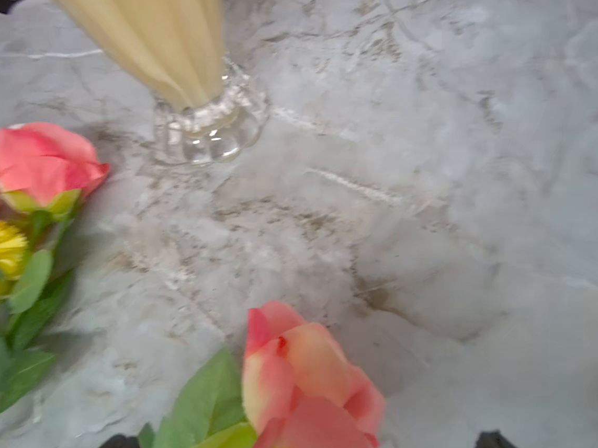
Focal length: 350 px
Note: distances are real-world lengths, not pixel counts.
point-to-point distance point (537, 313)–point (296, 336) ... 13.6 cm
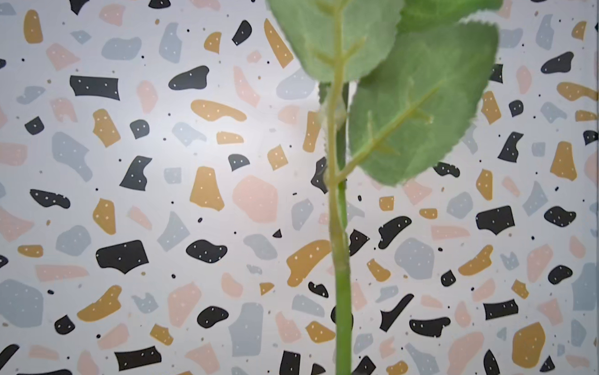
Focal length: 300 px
point-to-point distance point (298, 304)–point (277, 143) ... 20.3 cm
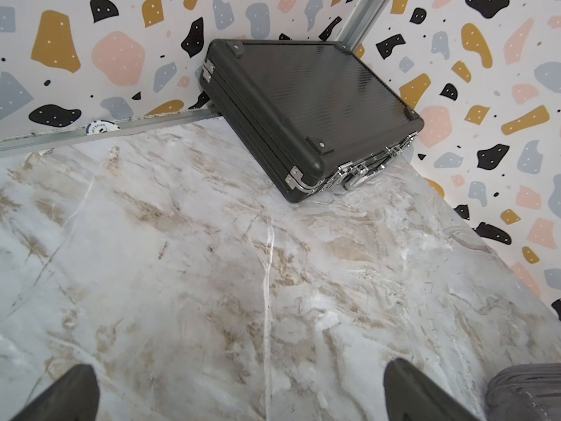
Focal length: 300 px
point-to-point distance point (382, 204)–point (376, 277) ... 12.1 cm
